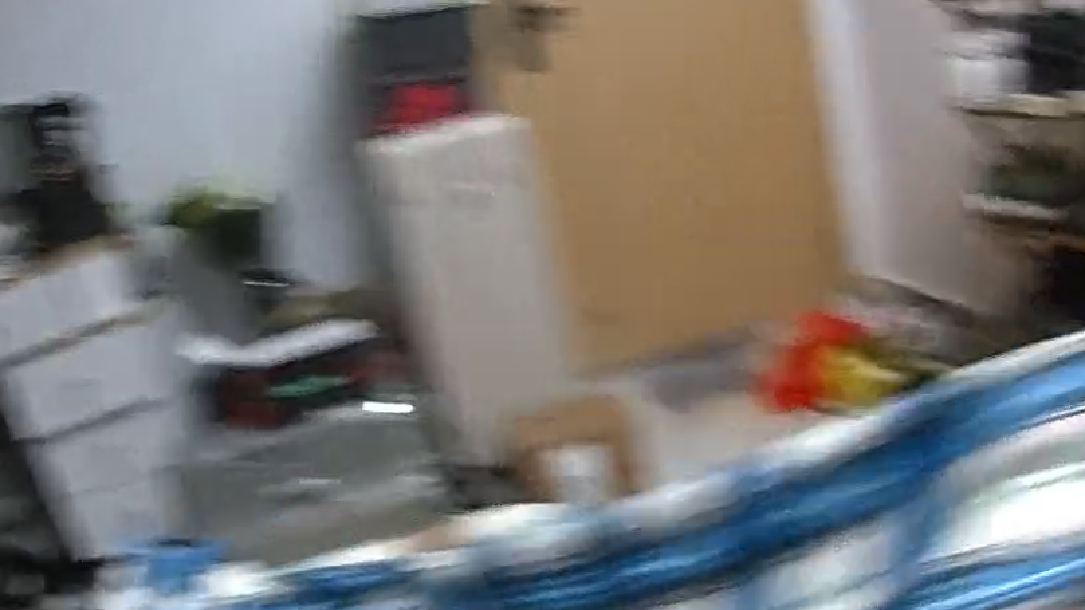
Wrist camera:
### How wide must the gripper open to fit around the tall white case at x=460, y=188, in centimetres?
I'd estimate 29.8 centimetres.

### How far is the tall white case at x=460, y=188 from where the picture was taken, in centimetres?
The camera is 149.8 centimetres from the tall white case at x=460, y=188.

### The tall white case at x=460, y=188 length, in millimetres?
Somewhere around 585 millimetres.

